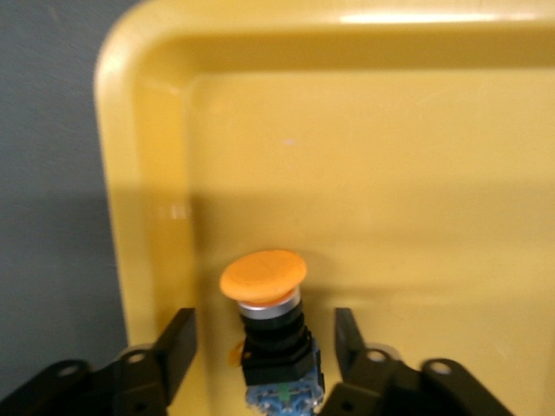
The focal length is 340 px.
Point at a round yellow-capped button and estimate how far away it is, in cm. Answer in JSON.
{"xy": [261, 277], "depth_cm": 14.2}
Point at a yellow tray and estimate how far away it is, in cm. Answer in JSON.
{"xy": [373, 138], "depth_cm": 15.5}
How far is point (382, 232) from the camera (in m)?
0.166
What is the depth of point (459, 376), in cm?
9.9
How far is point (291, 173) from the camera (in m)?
0.160
